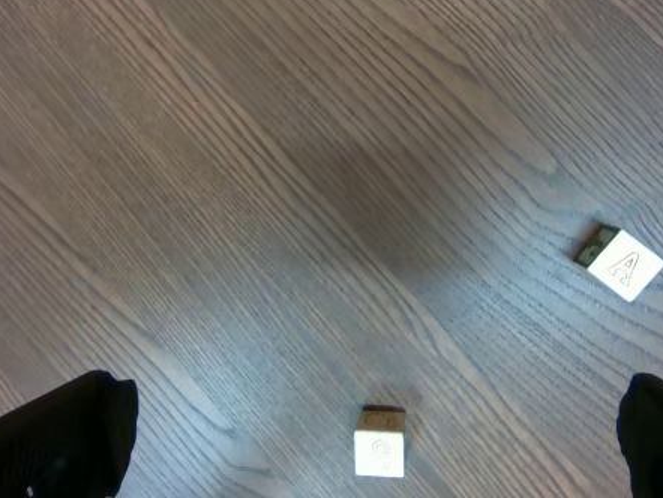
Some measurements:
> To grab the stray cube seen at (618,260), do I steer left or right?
right
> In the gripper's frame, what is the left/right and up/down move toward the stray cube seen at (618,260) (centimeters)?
right by 14.6 centimeters, down by 6.3 centimeters
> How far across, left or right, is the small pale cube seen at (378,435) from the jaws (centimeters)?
right by 1.3 centimeters
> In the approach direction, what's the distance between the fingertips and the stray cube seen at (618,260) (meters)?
0.165 meters
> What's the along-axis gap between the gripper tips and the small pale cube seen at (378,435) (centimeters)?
14.4 centimeters
